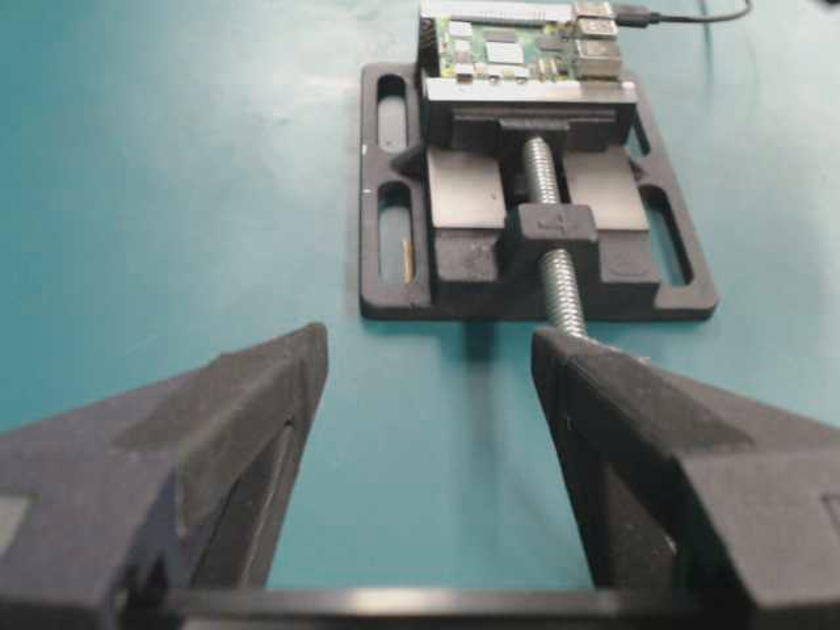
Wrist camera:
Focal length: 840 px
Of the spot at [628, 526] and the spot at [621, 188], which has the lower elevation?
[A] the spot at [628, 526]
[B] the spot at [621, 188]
B
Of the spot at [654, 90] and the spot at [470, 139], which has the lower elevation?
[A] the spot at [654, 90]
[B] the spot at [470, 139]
A
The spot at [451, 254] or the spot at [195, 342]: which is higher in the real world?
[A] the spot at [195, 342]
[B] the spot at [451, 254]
B
